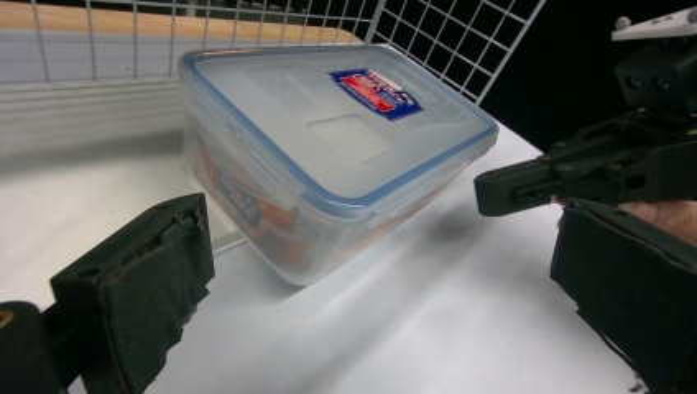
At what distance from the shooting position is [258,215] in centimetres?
16.8

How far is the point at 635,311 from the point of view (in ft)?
0.226

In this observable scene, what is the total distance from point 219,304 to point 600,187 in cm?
20.4

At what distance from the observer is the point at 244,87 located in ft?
0.564

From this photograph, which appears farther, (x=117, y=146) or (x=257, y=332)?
(x=117, y=146)

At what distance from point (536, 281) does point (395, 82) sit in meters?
0.190

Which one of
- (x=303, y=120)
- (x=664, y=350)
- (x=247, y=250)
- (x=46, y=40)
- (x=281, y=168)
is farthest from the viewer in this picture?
(x=46, y=40)

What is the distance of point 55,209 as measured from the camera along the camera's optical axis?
165 mm

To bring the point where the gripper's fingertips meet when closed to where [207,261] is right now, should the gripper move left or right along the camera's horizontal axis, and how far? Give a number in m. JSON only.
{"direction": "left", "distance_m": 0.043}

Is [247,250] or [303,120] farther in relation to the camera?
[247,250]

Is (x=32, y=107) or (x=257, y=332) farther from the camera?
(x=32, y=107)

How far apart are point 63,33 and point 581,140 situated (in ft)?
1.262

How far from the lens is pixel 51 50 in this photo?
253mm

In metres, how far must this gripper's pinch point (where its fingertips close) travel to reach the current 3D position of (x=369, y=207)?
0.033

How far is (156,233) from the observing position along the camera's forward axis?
69 mm

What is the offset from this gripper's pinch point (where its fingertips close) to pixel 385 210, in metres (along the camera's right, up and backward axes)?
(0.007, 0.001, -0.045)

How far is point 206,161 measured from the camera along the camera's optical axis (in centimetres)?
18.3

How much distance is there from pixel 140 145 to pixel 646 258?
237 millimetres

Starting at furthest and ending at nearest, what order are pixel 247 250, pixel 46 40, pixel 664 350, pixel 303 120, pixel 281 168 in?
1. pixel 46 40
2. pixel 247 250
3. pixel 303 120
4. pixel 281 168
5. pixel 664 350

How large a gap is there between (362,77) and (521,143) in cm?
35.4

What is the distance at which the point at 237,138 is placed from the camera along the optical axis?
156 millimetres

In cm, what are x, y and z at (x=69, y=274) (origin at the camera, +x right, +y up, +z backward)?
(-4.3, -1.2, -5.4)

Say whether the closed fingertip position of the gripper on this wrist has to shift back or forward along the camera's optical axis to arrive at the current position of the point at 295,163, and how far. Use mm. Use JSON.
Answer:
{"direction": "forward", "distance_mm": 34}

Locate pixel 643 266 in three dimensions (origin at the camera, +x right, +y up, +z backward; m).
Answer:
(0.056, -0.013, -0.067)

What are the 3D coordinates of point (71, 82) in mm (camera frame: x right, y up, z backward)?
(-182, 75, -232)

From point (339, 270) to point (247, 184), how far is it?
0.084 meters

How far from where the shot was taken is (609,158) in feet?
0.628
